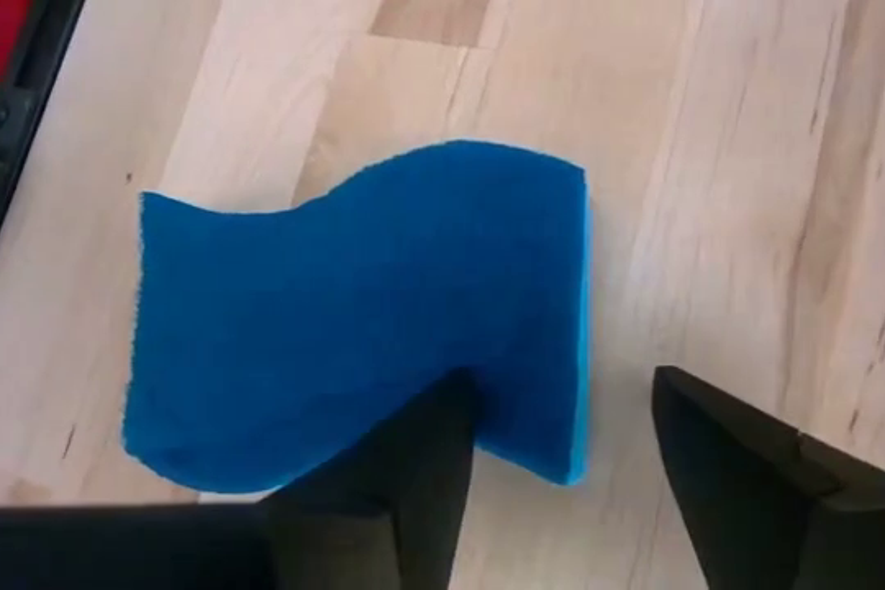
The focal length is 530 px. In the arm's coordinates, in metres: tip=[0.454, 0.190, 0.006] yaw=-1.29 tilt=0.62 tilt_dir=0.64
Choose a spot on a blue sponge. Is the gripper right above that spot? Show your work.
Blue sponge: at (320, 304)
Going straight down, the gripper lands at: (573, 386)
Error right in the image ~ -0.050 m
Error up in the image ~ 0.017 m
Image right, in the arm's axes = (cos(yaw), sin(yaw)) = (cos(-1.29), sin(-1.29)) = (0.277, -0.961)
Image up, in the arm's axes = (-sin(yaw), cos(yaw)) = (0.961, 0.277)
Move = error right * image right + error up * image up = -0.050 * (0.277, -0.961) + 0.017 * (0.961, 0.277) = (0.002, 0.053) m
New position = tip + move = (0.454, 0.190) + (0.002, 0.053) = (0.456, 0.243) m
Distance to move = sqrt(0.002**2 + 0.053**2) = 0.053 m
Lined up (within 0.02 m)? 0.053 >= 0.02, so no
